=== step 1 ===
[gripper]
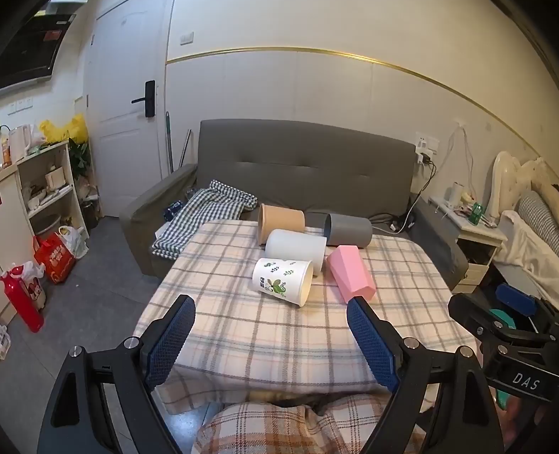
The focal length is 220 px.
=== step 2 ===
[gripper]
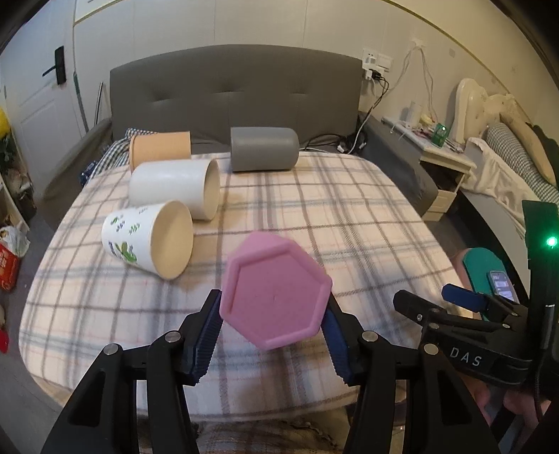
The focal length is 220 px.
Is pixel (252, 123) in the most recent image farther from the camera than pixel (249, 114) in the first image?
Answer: No.
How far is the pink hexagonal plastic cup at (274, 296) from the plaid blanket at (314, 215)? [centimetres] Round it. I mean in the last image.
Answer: 20
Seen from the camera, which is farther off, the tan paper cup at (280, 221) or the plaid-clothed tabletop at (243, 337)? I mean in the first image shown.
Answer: tan paper cup
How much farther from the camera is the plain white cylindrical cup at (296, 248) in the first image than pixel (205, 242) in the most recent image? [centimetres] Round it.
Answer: 14
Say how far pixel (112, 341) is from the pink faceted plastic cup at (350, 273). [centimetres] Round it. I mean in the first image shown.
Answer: 99
